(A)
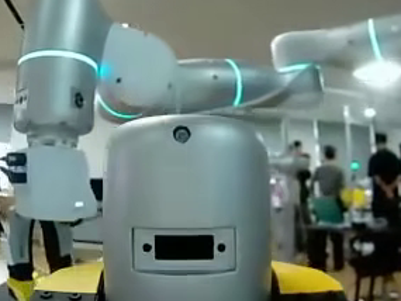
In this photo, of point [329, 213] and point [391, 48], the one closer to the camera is point [391, 48].
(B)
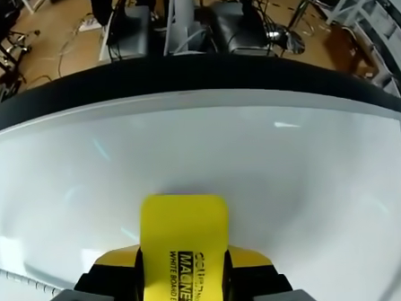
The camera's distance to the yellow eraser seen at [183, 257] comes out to 8.3 cm.
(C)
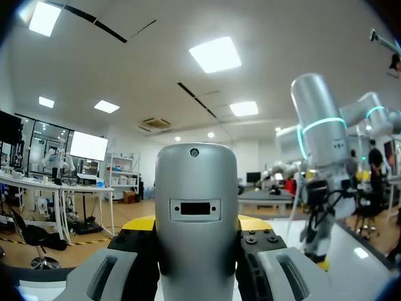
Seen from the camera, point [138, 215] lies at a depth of 282.6 cm.
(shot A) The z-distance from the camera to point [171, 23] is 284.9 cm.
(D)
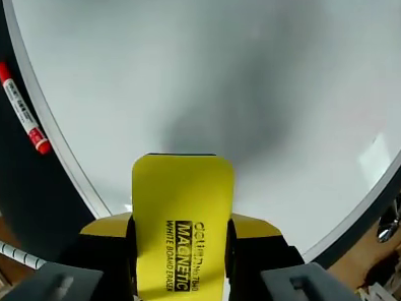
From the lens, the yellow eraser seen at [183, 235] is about 9.3 cm away.
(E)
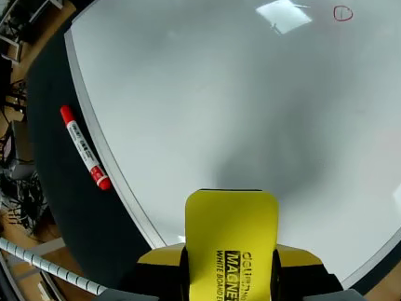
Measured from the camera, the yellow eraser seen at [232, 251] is 8.5 cm away.
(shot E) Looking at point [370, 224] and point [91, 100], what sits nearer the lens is point [370, 224].
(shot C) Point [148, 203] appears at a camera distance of 438.7 cm.
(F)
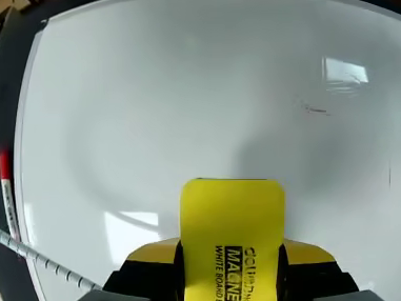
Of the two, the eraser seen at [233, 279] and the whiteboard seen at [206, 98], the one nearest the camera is the eraser.
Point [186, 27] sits 21.1 cm from the camera.
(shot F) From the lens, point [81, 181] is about 20.4 cm away.
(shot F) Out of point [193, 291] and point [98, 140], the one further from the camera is point [98, 140].
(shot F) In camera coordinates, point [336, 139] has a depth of 18.7 cm.
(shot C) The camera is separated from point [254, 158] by 482.8 cm.
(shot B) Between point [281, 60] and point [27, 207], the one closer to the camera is point [27, 207].
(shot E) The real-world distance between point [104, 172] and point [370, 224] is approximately 29.6 cm.
